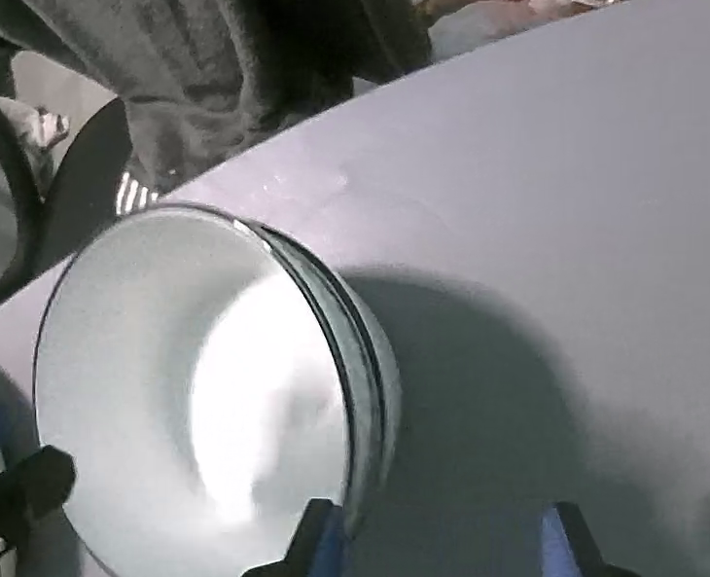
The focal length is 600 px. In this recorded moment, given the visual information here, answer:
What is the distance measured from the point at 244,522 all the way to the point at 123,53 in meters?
0.368

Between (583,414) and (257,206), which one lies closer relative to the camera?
(583,414)

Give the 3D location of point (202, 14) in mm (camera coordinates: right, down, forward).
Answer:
(-101, -175, 348)

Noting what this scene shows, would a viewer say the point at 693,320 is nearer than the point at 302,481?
Yes

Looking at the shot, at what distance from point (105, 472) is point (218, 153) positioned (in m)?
0.354

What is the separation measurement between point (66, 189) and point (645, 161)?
562 mm

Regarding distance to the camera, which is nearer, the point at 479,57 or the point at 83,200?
the point at 479,57

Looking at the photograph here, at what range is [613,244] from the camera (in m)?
0.191

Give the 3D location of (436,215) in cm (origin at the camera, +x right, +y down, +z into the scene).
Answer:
(2.8, -2.6, 21.3)

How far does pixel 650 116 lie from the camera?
0.620 ft

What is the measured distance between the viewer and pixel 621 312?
0.616ft

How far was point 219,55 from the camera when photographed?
1.283 ft

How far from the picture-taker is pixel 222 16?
347 mm

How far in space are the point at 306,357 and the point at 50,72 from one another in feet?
4.596

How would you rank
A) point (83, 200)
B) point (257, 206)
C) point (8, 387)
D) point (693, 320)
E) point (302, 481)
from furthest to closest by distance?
point (83, 200) > point (8, 387) > point (257, 206) > point (302, 481) > point (693, 320)

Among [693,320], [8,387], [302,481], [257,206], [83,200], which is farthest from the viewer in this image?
[83,200]

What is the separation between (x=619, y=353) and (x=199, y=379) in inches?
5.94

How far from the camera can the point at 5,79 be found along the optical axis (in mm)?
1337

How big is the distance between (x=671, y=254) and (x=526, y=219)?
0.052 m

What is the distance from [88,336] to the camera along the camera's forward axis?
190mm

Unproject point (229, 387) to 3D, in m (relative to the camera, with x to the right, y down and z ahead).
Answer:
(-0.047, 0.036, 0.219)

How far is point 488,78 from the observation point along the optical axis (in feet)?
0.691

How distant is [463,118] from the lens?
0.213 m
